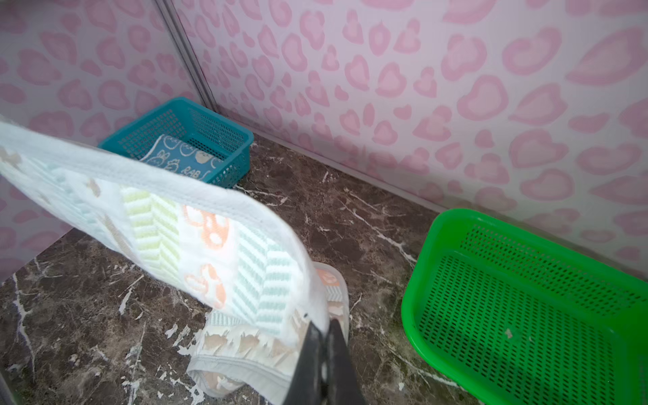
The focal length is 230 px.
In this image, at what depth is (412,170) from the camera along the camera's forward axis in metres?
0.550

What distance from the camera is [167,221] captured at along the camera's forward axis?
0.145 meters

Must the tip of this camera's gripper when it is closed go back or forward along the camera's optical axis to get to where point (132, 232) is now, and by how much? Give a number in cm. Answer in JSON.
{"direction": "forward", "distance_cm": 6.3}

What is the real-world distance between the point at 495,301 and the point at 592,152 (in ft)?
0.885

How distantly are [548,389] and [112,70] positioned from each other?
1088mm

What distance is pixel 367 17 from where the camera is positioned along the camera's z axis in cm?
39.0

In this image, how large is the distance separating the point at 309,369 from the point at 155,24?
0.864 m

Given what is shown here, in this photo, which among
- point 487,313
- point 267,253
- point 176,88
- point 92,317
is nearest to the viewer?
point 267,253

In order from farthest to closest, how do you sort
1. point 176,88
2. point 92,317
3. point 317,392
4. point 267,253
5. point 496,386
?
point 176,88 → point 92,317 → point 496,386 → point 267,253 → point 317,392

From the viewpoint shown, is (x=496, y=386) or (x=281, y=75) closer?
(x=496, y=386)

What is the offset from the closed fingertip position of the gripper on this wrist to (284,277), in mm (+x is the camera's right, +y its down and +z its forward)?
(-19, -13, 25)

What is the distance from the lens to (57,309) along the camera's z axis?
46.7 centimetres

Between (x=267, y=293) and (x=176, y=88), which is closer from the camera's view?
(x=267, y=293)

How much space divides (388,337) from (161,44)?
0.895 meters

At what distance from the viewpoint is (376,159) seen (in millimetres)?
587

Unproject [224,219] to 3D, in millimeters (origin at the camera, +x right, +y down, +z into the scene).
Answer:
(-55, 9, 130)

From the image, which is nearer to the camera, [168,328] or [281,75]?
[168,328]

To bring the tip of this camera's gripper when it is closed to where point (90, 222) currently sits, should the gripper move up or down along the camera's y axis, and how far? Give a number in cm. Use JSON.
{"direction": "up", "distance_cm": 3.6}

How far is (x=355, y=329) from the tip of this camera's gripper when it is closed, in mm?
369

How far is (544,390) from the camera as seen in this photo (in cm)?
35.0

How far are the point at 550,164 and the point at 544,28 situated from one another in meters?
0.203

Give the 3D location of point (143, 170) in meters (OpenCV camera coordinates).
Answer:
(-0.114, -0.019, 0.145)

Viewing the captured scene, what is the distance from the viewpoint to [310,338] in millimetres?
81

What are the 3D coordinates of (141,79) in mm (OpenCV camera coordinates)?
(-507, -323, 639)

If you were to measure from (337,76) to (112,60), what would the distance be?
0.575 m

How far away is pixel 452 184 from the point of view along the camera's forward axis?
51.4 centimetres

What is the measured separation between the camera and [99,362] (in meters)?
0.411
